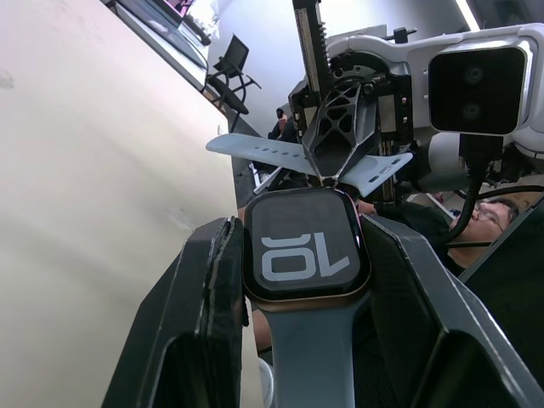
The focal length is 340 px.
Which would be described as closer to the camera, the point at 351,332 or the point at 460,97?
the point at 351,332

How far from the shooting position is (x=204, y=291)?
6.3cm

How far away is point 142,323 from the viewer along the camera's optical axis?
61 millimetres

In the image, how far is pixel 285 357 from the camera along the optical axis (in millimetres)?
91

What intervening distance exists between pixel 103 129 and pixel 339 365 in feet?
0.974

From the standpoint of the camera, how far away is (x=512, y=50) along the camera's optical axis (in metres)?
0.131

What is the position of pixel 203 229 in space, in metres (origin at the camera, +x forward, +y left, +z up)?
(0.090, 0.017, -0.006)

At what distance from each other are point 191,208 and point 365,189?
0.234 metres

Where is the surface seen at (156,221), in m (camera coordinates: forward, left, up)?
(0.270, 0.091, -0.013)

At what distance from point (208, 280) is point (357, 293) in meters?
0.037

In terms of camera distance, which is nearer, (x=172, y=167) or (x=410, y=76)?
(x=410, y=76)

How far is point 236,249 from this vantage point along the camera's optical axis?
0.281ft

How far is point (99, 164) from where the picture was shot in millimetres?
265

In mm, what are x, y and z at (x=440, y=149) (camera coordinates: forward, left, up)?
(270, -143, 47)

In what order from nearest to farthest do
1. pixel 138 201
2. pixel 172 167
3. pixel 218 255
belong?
pixel 218 255
pixel 138 201
pixel 172 167

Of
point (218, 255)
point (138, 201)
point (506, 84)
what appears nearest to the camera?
point (218, 255)

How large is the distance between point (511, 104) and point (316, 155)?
8.8 cm

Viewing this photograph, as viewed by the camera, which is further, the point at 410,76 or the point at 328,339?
the point at 410,76

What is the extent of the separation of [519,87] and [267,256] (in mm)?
127

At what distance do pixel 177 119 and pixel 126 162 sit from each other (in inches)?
7.73

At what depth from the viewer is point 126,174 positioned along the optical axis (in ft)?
0.929

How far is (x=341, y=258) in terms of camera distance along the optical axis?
8.7 centimetres

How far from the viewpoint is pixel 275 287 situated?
0.084m
